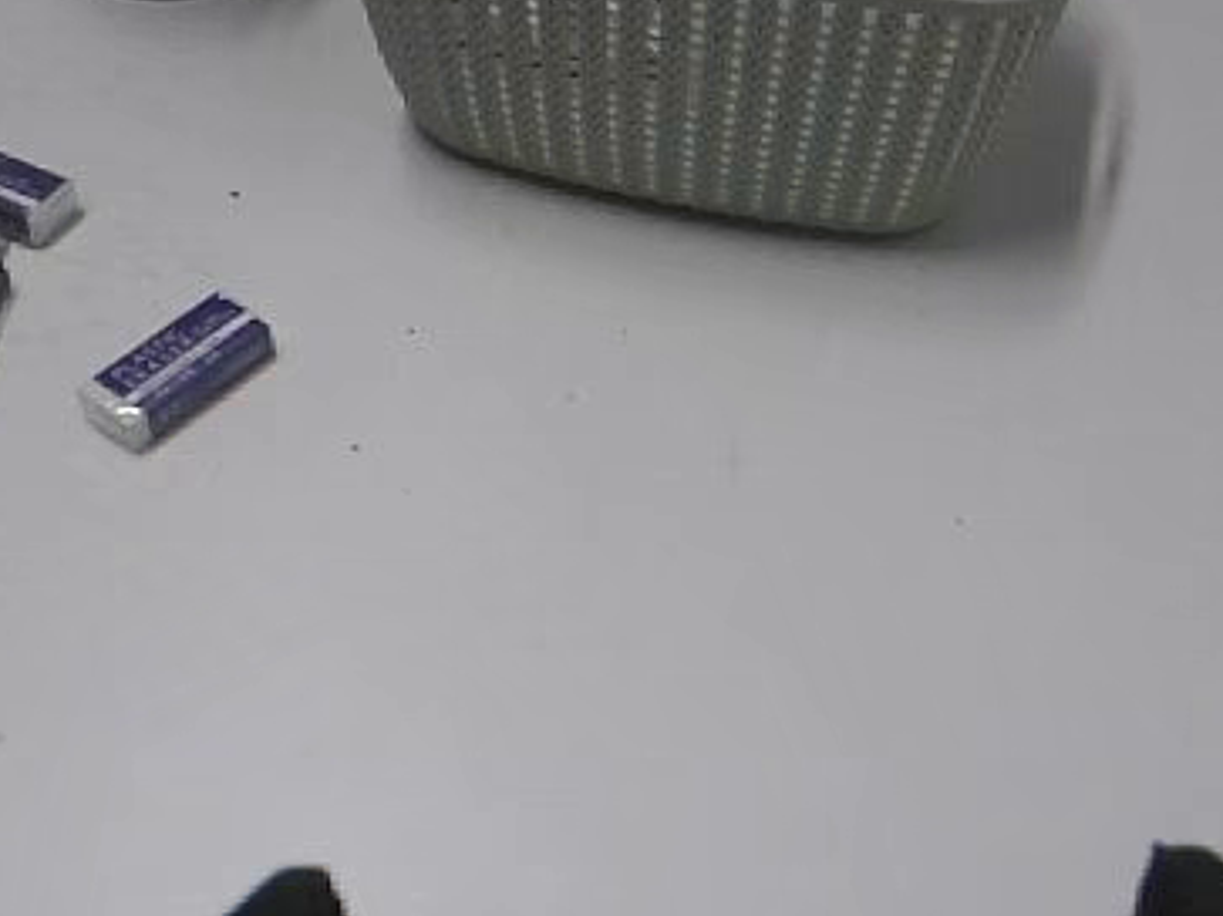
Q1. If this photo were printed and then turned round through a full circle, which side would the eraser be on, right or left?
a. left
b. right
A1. a. left

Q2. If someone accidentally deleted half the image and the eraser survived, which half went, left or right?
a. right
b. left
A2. a. right

